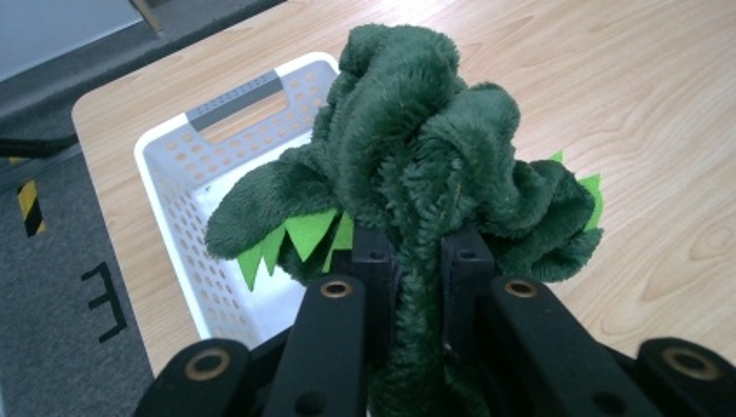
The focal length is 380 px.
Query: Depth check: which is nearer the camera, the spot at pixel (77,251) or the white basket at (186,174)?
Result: Of the white basket at (186,174) and the spot at pixel (77,251), the one nearer the lens is the white basket at (186,174).
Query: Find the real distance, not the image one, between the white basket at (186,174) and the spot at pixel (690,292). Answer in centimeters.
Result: From the white basket at (186,174) to the spot at pixel (690,292) it is 41.9 cm.
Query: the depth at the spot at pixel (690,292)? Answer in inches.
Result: From the viewpoint of this photo, the spot at pixel (690,292) is 11.3 in away.
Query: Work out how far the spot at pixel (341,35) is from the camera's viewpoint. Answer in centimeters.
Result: The spot at pixel (341,35) lies at roughly 41.9 cm from the camera.
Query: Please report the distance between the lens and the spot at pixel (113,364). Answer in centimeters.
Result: Measured from the camera, the spot at pixel (113,364) is 86.3 cm away.
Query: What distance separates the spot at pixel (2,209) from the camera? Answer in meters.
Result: From the viewpoint of this photo, the spot at pixel (2,209) is 1.042 m away.
